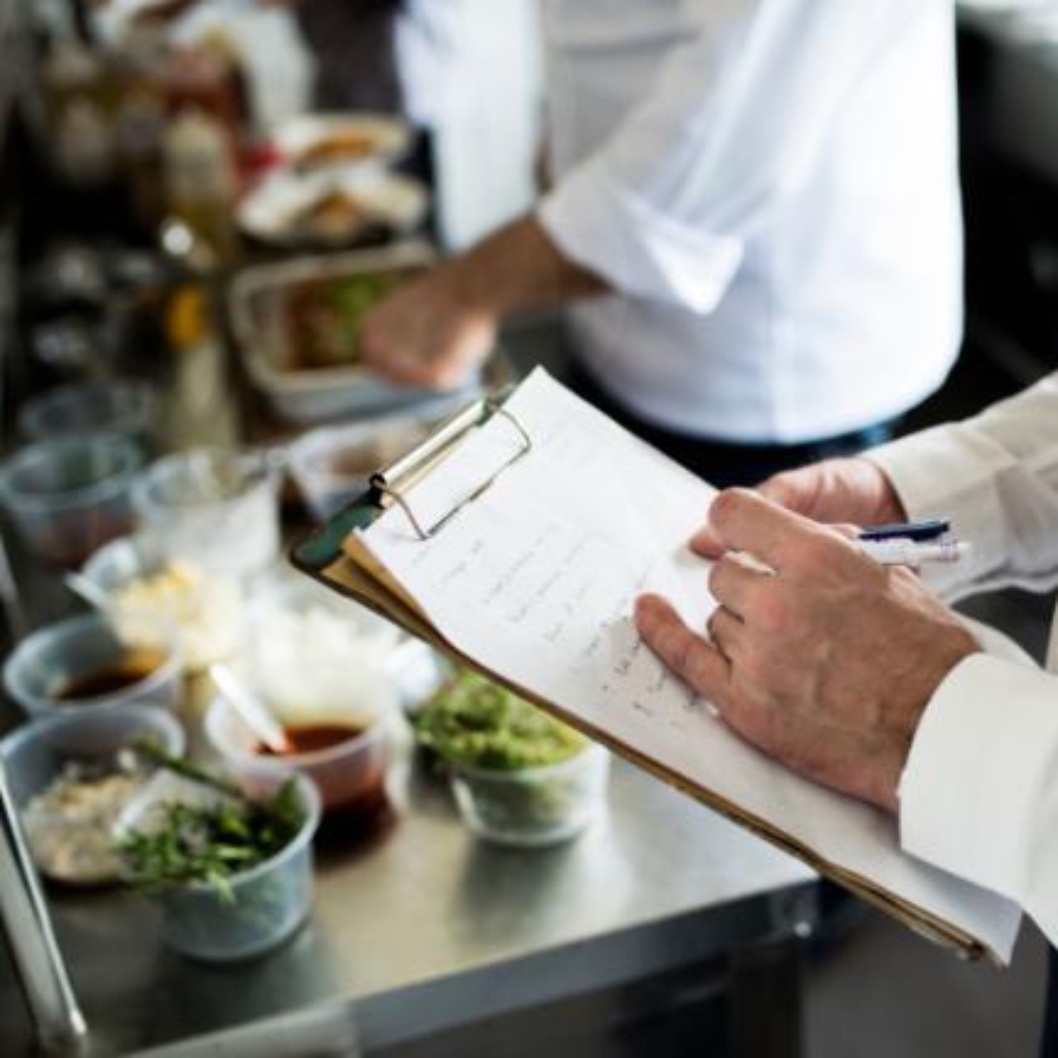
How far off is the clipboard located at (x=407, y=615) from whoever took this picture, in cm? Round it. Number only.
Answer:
77
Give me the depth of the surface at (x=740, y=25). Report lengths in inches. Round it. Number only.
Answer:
43
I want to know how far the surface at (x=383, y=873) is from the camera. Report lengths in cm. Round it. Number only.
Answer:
98
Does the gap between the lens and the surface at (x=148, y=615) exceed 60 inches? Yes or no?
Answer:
no
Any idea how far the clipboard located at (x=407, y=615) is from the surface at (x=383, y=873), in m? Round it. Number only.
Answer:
0.25
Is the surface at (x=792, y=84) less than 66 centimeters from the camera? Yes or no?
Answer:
no
